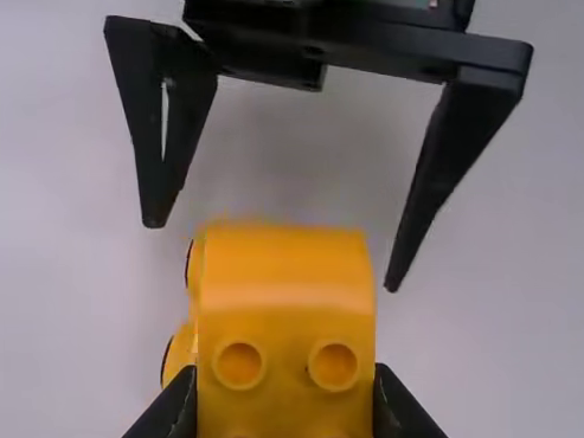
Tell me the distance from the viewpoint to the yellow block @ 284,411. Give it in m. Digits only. 0.081
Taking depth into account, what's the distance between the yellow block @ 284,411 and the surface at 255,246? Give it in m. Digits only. 0.031
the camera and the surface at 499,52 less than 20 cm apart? yes
